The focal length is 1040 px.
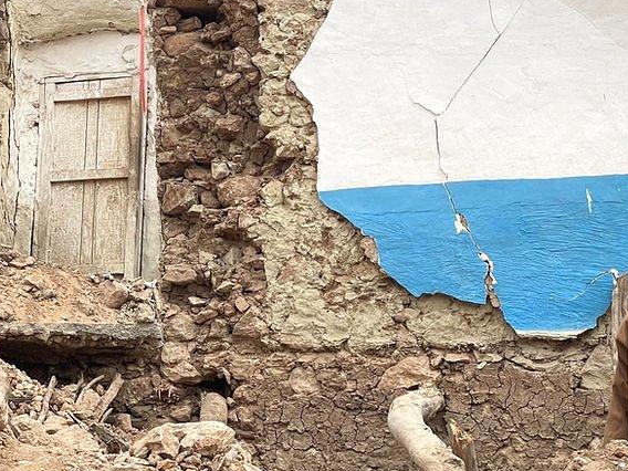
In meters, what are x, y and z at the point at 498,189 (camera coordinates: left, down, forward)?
(-0.93, -0.23, 5.21)

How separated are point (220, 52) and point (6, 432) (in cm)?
274

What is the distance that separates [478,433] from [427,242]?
96 cm

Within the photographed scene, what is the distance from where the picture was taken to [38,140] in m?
7.04

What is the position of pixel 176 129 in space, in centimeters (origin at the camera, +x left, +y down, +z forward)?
(76, -58, 576)

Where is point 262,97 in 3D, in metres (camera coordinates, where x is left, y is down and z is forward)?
(0.27, -0.73, 5.51)

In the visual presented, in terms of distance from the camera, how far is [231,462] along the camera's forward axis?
11.6 feet

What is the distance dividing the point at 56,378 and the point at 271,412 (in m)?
1.29

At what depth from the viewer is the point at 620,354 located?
410cm

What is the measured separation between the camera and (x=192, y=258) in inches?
220

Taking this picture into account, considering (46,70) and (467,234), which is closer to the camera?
(467,234)

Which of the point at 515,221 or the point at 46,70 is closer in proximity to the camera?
the point at 515,221

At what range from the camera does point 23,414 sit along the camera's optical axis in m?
4.27

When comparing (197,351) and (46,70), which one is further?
(46,70)

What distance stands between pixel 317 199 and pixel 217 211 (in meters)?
0.58

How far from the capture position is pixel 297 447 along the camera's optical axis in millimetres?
5105

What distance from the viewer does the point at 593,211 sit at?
16.8 ft

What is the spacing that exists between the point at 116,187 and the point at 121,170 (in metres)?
0.11

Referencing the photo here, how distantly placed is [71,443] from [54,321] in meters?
1.84

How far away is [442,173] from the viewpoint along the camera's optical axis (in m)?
5.25

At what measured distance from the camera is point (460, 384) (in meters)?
5.03
